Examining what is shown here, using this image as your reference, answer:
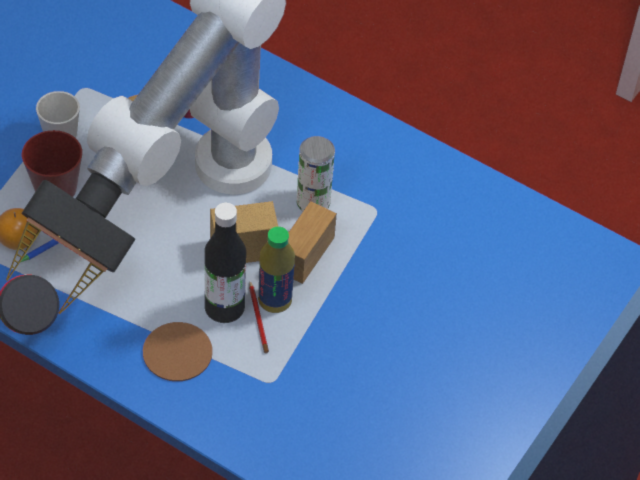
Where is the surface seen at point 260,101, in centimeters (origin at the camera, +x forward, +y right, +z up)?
(270.9, -8.9, 20.6)

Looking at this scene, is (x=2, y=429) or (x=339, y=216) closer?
(x=339, y=216)

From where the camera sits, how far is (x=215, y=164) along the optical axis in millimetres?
2822

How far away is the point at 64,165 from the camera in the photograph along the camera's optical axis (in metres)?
2.824

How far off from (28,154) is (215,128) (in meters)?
0.291

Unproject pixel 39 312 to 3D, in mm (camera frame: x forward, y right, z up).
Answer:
(2562, -395, -102)

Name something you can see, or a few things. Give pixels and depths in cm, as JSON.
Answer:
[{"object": "can", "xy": [28, 304], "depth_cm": 255.8}, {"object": "block", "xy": [311, 238], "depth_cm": 270.9}]

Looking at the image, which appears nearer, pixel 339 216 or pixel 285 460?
pixel 285 460

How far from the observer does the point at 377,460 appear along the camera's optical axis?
2560mm

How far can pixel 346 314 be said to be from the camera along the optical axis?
2.707 m

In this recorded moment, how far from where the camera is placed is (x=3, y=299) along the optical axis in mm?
2549

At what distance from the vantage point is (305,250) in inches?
106.11

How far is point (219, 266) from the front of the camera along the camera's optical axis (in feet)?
8.451

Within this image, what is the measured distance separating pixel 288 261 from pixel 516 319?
0.364m

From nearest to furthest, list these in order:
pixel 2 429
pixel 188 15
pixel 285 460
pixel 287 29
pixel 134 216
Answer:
pixel 285 460 < pixel 134 216 < pixel 188 15 < pixel 2 429 < pixel 287 29

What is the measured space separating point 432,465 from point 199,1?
0.730m

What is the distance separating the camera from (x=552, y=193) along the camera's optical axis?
3.843 m

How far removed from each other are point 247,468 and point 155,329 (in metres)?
0.267
